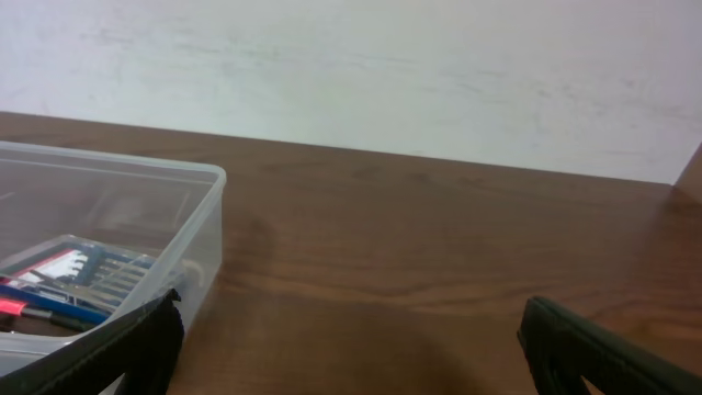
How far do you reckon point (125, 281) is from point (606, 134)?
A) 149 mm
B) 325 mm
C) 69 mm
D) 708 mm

D)

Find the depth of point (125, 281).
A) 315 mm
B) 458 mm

A)

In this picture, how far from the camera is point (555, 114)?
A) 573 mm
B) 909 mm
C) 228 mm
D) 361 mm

A)

